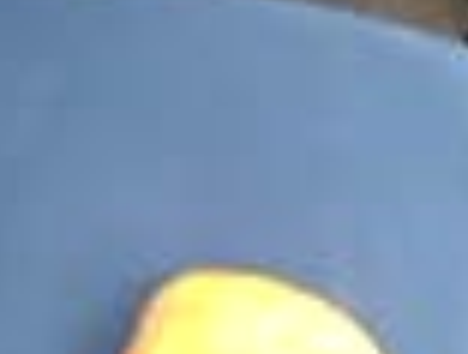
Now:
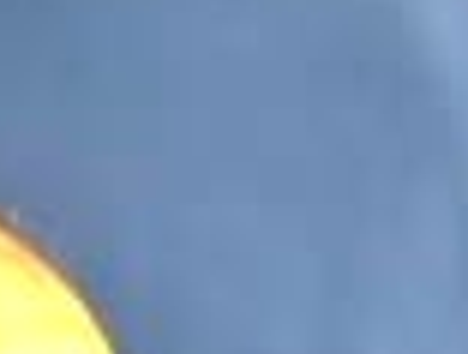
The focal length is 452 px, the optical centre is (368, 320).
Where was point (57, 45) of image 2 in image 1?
[301, 171]
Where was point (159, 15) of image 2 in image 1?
[356, 154]
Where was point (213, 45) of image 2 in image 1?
[387, 175]
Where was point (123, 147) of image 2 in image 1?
[348, 240]
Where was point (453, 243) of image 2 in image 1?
out of view
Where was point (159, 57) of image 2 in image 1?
[360, 183]
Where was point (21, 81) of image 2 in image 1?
[283, 194]
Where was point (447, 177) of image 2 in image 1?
out of view
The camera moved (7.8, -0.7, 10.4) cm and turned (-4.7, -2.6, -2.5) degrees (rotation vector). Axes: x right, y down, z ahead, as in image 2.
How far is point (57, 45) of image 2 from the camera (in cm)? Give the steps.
In image 1: (301, 171)
Lens distortion: too large to triangulate
Estimated depth: about 11.0 cm
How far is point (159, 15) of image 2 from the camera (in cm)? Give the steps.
In image 1: (356, 154)
Lens distortion: too large to triangulate
Estimated depth: about 12.4 cm
